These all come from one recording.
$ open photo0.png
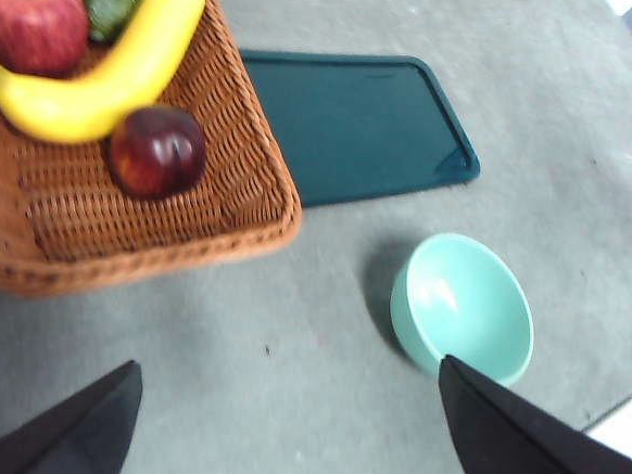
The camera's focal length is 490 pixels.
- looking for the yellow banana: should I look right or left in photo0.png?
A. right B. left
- B.
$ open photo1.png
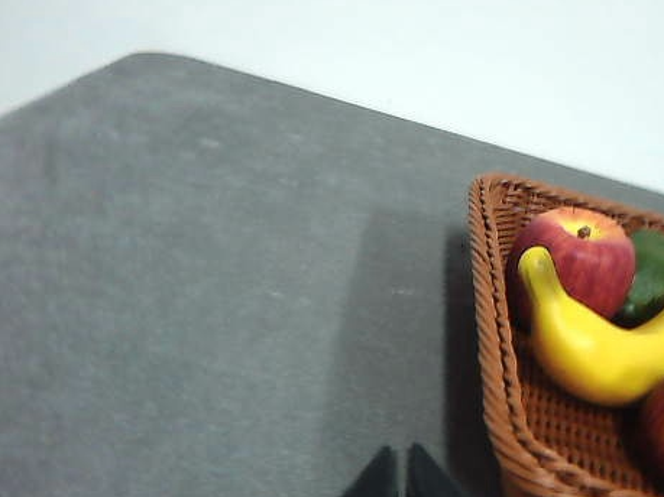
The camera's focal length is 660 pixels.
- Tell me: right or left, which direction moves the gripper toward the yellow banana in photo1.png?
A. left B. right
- B.
